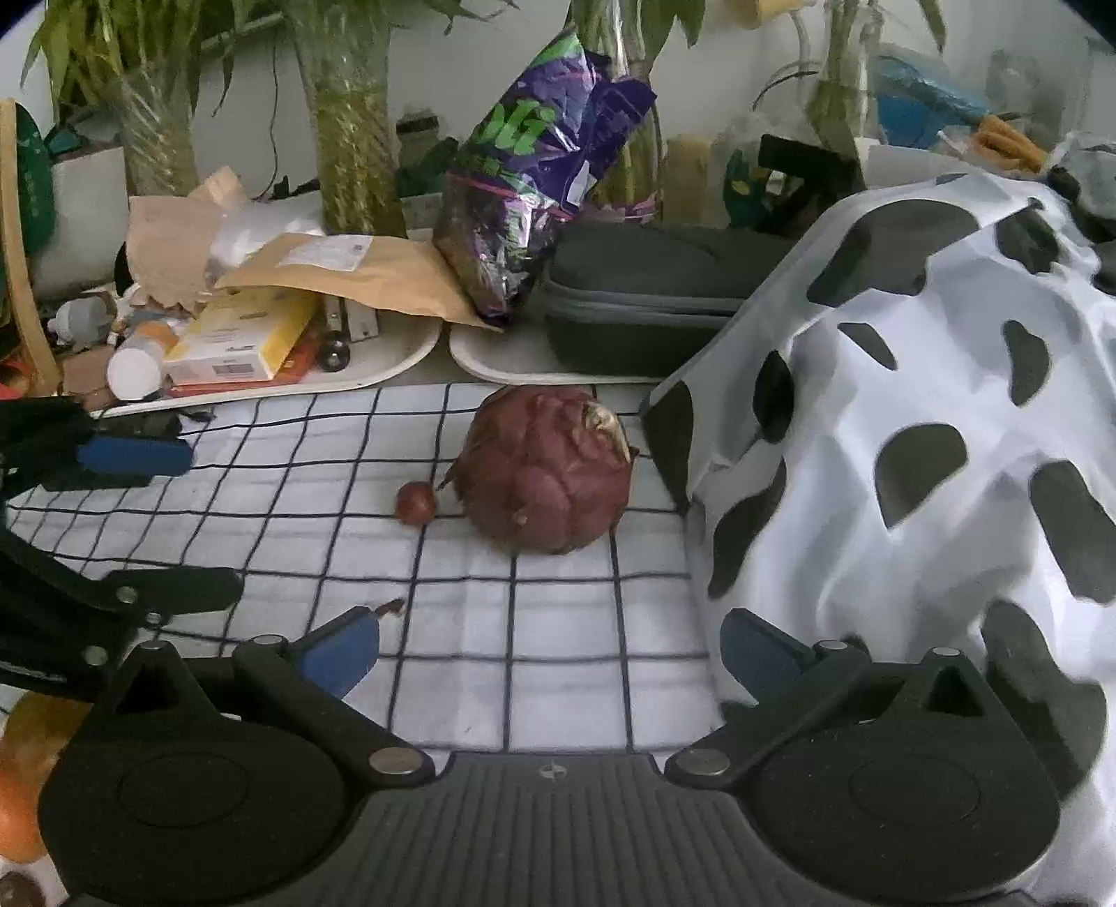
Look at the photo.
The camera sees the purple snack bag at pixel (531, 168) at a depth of 0.30 meters.
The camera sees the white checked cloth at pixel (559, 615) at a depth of 0.22 meters.
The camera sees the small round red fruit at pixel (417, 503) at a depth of 0.25 meters.
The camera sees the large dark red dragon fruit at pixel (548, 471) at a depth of 0.20 meters.
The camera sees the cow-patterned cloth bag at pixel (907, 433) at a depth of 0.18 meters.
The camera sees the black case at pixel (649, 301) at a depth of 0.27 meters.
